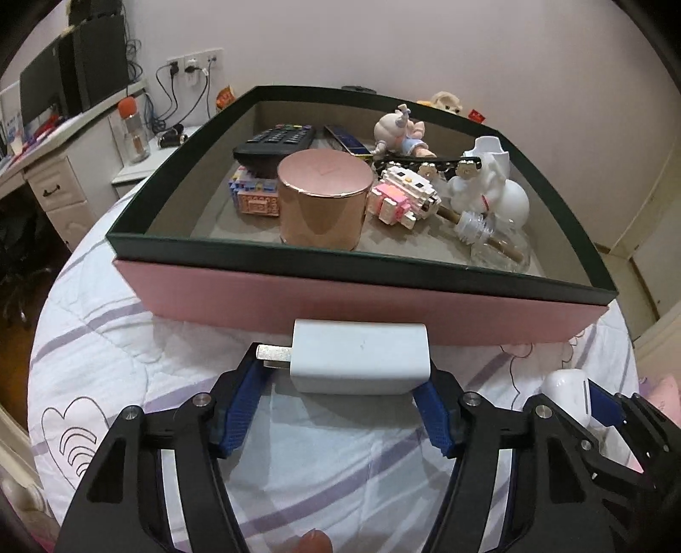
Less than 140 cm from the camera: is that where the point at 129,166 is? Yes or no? Yes
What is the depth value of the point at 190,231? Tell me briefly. It's about 14.7 cm away.
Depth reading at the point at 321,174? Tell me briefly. The point at 321,174 sits about 11.3 cm away.
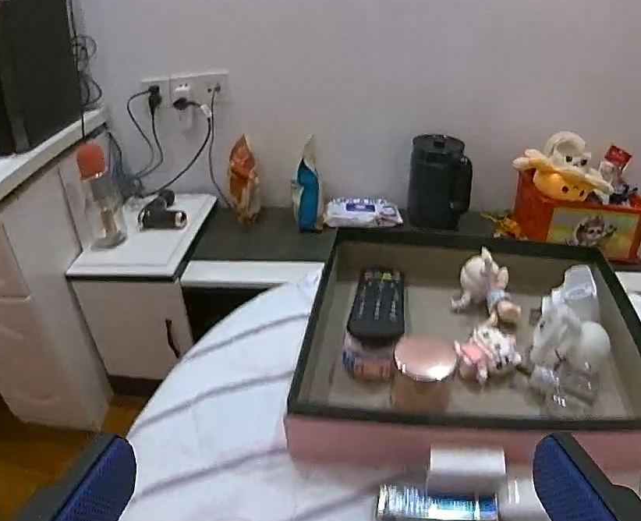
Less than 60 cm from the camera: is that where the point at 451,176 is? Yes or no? No
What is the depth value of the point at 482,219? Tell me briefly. It's about 127.1 cm away.
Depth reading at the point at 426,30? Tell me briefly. The point at 426,30 sits about 108.1 cm away.
